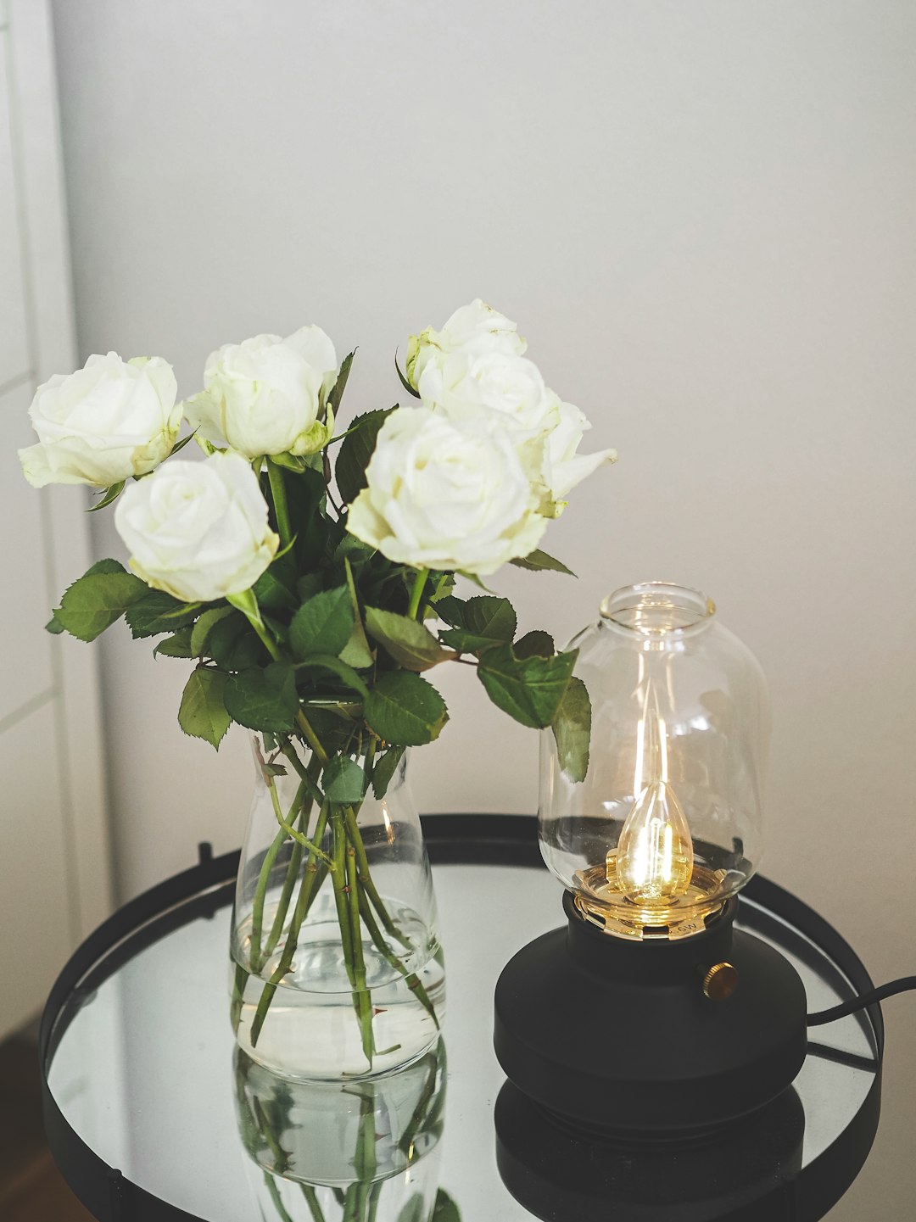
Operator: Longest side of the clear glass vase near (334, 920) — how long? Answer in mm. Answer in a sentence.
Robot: The true length of the clear glass vase near (334, 920), not its pixel size, is 155 millimetres.
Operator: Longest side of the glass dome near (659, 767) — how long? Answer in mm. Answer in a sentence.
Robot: The true length of the glass dome near (659, 767), not its pixel size, is 164 millimetres.
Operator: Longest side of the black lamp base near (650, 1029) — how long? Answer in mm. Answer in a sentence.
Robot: The true length of the black lamp base near (650, 1029), not its pixel size, is 140 millimetres.
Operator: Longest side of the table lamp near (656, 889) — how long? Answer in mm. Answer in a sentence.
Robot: The true length of the table lamp near (656, 889), not its pixel size, is 255 millimetres.
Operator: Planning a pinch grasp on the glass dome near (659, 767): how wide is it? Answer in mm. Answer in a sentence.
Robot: Side to side, the width of the glass dome near (659, 767) is about 103 millimetres.
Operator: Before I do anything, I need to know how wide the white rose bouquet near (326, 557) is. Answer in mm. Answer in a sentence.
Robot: Measured across, the white rose bouquet near (326, 557) comes to 284 millimetres.
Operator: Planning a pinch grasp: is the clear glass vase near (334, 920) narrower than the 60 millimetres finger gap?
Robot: no
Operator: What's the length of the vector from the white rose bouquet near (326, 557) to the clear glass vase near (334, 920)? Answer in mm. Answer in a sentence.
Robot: A string stretched from the white rose bouquet near (326, 557) to the clear glass vase near (334, 920) would measure 184 millimetres.
